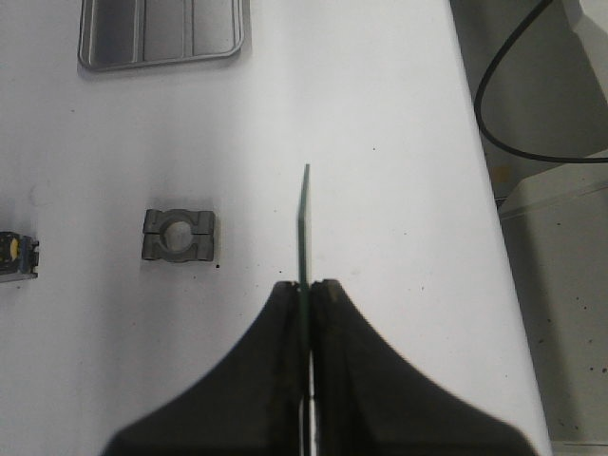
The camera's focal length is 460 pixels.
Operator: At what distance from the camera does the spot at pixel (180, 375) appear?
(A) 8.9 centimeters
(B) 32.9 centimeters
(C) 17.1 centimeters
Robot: B
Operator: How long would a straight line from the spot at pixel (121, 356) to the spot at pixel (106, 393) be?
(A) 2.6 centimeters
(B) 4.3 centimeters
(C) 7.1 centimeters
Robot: A
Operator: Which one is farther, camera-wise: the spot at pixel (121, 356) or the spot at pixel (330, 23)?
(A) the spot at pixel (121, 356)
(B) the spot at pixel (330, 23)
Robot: B
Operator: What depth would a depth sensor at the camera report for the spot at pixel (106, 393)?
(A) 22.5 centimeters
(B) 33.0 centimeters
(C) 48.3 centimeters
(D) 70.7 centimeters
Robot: B
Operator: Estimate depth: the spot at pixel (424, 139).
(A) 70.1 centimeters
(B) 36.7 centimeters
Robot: B
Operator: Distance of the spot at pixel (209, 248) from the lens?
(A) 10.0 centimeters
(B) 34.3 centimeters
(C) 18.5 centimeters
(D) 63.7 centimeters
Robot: B
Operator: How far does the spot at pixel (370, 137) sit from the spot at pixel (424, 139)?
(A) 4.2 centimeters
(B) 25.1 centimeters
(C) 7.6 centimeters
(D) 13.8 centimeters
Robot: A
